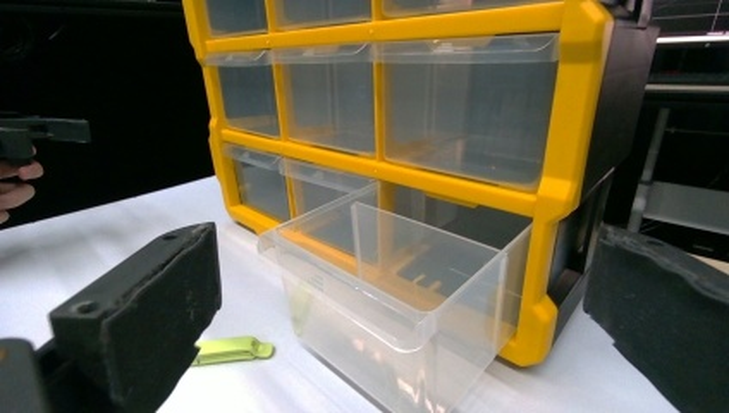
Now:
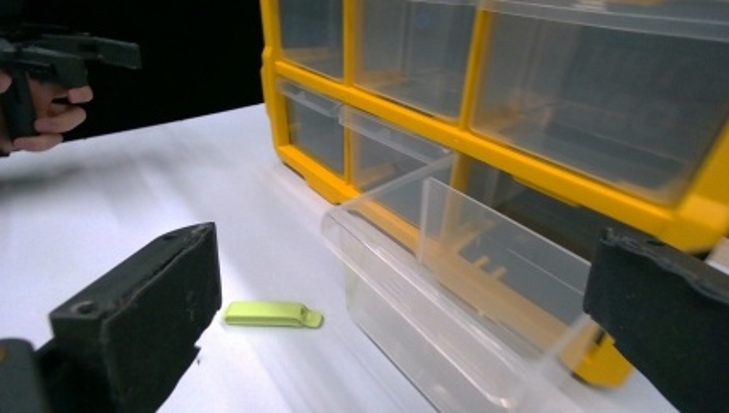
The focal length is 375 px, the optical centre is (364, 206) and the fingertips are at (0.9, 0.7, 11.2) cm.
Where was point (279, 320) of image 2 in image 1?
[232, 355]
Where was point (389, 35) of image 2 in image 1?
[316, 94]
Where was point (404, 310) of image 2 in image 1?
[341, 306]
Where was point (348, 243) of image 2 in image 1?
[283, 258]
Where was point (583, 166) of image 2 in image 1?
[476, 174]
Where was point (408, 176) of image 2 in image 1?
[336, 202]
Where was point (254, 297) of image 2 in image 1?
[210, 338]
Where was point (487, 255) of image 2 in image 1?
[424, 273]
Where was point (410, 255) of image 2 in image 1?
[349, 274]
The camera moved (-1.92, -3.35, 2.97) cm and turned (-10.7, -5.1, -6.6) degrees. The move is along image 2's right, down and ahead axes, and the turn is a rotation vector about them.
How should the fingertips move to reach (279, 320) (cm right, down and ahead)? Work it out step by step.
Match in image 1: (232, 355)
Lens distortion: small
Corrected for the turn = (232, 355) rotated by (10.7, 5.1, 6.6) degrees = (263, 263)
Shift in y = 263 - 320 = -57 px
Pixels from centre = 263 - 206 = 57 px
Depth = (focal length × move down - pixels from centre × move ahead) / shift = (375 × (-3.35) - 57 × 2.97) / (-57) = (-1256.25 - 169.29) / (-57) = -1425.54 / (-57) = 25.0 cm
Right of the camera = (x - centre x) × depth / focal length = (279 - 364) × 25.0 / 375 = -5.7 cm
Down from the camera = (y - centre y) × depth / focal length = (320 - 206) × 25.0 / 375 = 7.6 cm
From the fingertips = (right, down, depth) - fingertips = (-5.7, 7.6, 25.0) - (0.9, 0.7, 11.2) = (-6.6, 6.9, 13.8) cm
Between the fingers? no
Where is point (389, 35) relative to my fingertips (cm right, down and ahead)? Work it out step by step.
Match in image 1: (316, 94)
Lens distortion: small
Corrected for the turn = (316, 94) rotated by (10.7, 5.1, 6.6) degrees = (366, 10)
Shift in y = 10 - 35 = -25 px
Pixels from centre = 10 - 206 = -196 px
Depth = (focal length × move down - pixels from centre × move ahead) / shift = (375 × (-3.35) - (-196) × 2.97) / (-25) = (-1256.25 - (-582.12)) / (-25) = -674.13 / (-25) = 27.0 cm
Right of the camera = (x - centre x) × depth / focal length = (389 - 364) × 27.0 / 375 = 1.8 cm
Down from the camera = (y - centre y) × depth / focal length = (35 - 206) × 27.0 / 375 = -12.3 cm
From the fingertips = (right, down, depth) - fingertips = (1.8, -12.3, 27.0) - (0.9, 0.7, 11.2) = (0.9, -13.0, 15.8) cm
Between the fingers? no
